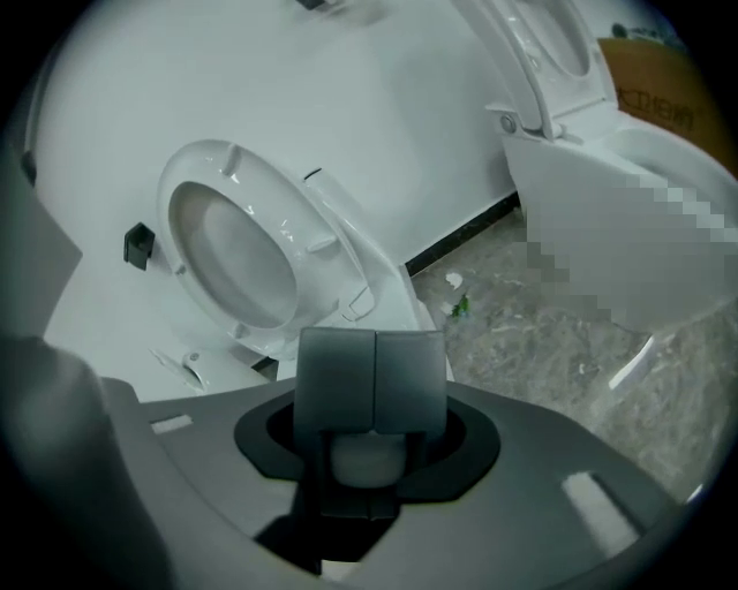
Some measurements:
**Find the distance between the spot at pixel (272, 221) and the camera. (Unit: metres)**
0.215 m

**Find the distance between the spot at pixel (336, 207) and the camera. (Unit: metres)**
0.251 m

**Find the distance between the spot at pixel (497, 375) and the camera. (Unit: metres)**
0.416 m

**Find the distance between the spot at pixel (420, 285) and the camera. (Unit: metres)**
0.766 m

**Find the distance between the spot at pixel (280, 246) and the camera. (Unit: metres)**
0.228 m

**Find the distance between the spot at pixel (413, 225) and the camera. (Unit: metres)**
0.652 m

